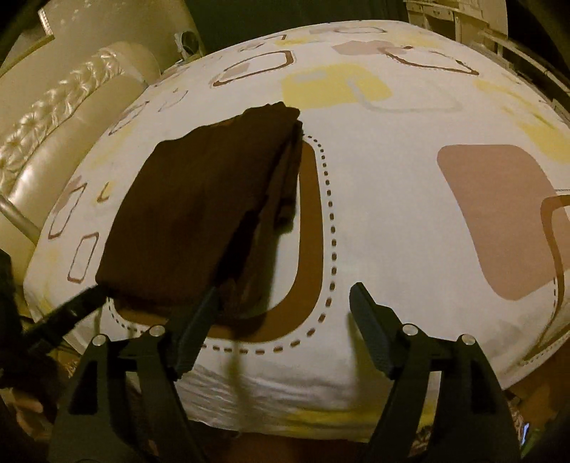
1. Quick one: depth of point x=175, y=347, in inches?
3 inches
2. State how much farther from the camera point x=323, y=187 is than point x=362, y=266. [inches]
2 inches
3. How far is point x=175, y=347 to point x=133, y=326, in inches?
6 inches
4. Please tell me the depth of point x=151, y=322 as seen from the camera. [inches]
6 inches
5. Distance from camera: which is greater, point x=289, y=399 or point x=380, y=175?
point x=380, y=175
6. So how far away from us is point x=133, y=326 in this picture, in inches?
7 inches
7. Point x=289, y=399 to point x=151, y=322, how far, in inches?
5 inches
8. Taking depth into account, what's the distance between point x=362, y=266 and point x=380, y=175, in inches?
4 inches
